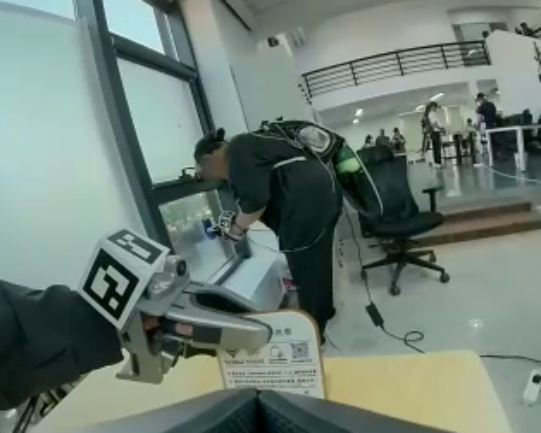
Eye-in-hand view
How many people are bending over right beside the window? One
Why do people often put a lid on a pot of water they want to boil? A lid traps heat, so the water boils faster.
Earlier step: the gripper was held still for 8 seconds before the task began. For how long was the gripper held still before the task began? It was held still for 8 seconds.
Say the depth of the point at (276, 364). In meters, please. approximately 0.24 metres
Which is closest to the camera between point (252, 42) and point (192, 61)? point (192, 61)
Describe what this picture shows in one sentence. A gripper with a black-and-white marker cube holds a printed board over a pale yellow surface, while a person in dark clothes bends over near a window in a large indoor space.
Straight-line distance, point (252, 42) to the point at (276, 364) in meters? approximately 3.38 metres
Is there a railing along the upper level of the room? Yes, there is.
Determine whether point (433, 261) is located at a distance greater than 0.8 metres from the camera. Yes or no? yes
